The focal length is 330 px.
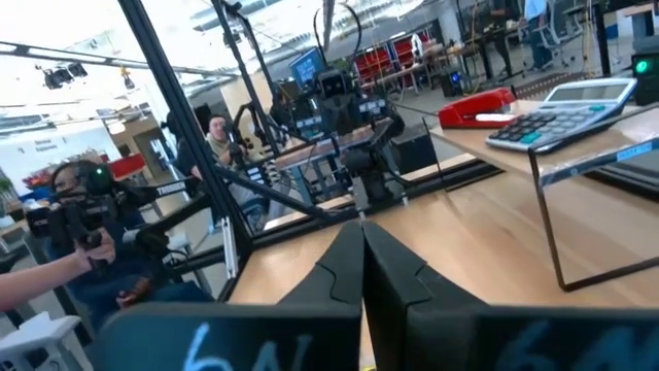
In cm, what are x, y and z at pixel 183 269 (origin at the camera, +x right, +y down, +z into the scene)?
(-37.0, 21.4, 86.2)

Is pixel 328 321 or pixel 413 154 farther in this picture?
pixel 413 154

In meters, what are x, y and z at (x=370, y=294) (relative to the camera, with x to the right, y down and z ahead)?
(0.012, 0.028, 0.087)

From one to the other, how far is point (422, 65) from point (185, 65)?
9.363ft

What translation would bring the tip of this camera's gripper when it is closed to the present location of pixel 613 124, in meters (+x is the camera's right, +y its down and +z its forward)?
(0.324, -0.092, 0.275)

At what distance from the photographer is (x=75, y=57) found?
3634 millimetres

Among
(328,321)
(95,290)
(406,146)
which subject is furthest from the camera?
(406,146)

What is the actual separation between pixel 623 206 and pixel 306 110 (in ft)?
1.76

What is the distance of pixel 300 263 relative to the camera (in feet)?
2.24

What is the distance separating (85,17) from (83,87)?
753mm

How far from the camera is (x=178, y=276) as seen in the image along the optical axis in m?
0.88

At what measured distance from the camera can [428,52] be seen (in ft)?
13.63

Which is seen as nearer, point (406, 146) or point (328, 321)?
point (328, 321)

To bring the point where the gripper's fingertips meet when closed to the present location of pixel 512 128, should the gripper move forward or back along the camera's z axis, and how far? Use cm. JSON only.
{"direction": "forward", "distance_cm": 36.7}

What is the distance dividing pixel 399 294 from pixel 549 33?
493.0cm

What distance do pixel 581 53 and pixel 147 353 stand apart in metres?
4.78

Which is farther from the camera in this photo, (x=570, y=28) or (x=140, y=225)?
(x=570, y=28)

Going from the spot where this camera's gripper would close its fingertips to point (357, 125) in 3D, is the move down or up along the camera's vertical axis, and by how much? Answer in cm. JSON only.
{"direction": "up", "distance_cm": 13.4}

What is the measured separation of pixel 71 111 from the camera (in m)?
3.70

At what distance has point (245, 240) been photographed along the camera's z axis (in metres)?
0.82

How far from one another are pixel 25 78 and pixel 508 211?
4666 mm

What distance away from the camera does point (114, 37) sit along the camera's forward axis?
12.628 feet

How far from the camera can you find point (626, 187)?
52.0 centimetres

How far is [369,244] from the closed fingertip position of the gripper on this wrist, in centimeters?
2.1

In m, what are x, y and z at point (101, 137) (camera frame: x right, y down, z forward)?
(-2.662, -0.585, 3.907)

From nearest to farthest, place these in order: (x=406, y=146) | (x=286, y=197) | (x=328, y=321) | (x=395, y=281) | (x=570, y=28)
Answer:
(x=328, y=321), (x=395, y=281), (x=286, y=197), (x=406, y=146), (x=570, y=28)

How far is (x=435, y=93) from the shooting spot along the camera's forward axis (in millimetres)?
4028
